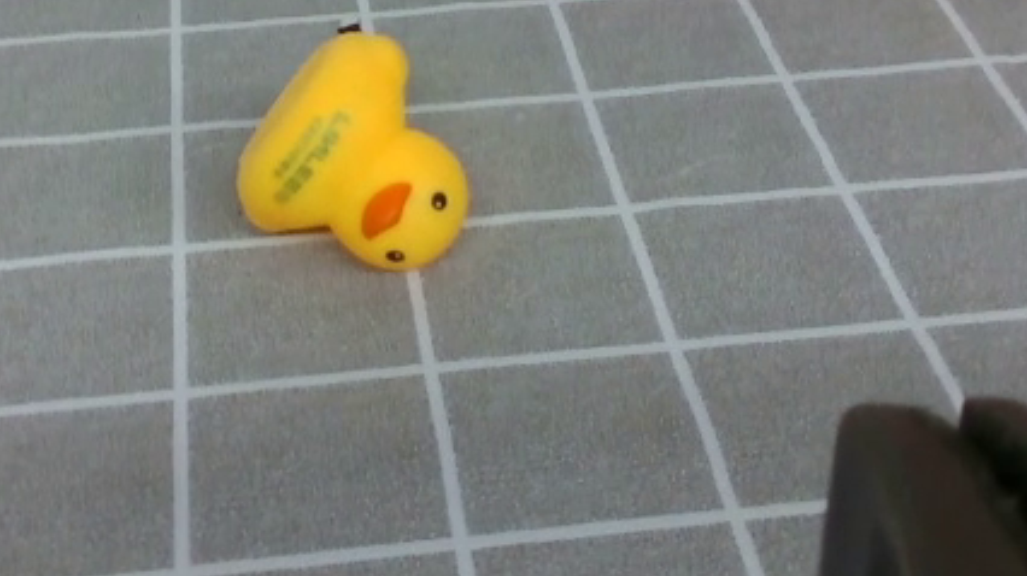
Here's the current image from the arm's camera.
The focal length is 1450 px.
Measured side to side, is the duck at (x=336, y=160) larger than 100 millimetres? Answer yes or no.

No

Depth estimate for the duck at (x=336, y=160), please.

0.288 metres

